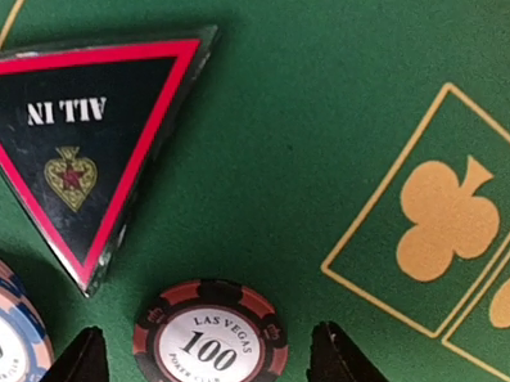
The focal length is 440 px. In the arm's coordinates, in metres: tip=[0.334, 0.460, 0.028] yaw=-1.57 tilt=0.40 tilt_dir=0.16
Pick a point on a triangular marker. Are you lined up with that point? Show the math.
Triangular marker: at (71, 121)
Going straight down, the gripper lands at: (212, 331)
Error right in the picture ~ -0.030 m
Error up in the picture ~ 0.053 m
Picture right, in the arm's axes = (cos(yaw), sin(yaw)) = (cos(-1.57), sin(-1.57)) = (0.001, -1.000)
Picture up, in the arm's axes = (-sin(yaw), cos(yaw)) = (1.000, 0.001)
Move = error right * picture right + error up * picture up = -0.030 * (0.001, -1.000) + 0.053 * (1.000, 0.001) = (0.053, 0.030) m
New position = tip + move = (0.334, 0.460) + (0.053, 0.030) = (0.387, 0.490) m
Distance to move = sqrt(0.053**2 + 0.030**2) = 0.061 m
Lined up (within 0.02 m)? 0.061 >= 0.02, so no
